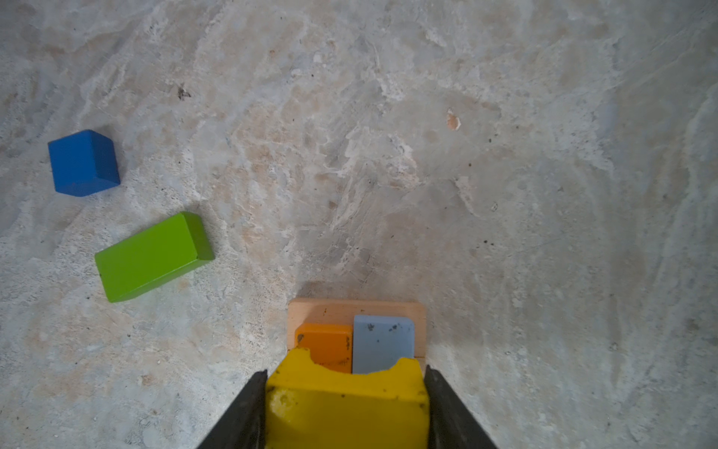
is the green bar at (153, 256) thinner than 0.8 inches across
No
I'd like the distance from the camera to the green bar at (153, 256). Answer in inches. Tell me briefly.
I'd say 5.8 inches.
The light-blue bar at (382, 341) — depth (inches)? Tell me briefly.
The depth is 4.7 inches.
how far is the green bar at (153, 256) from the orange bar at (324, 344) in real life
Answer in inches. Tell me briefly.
They're about 4.4 inches apart.
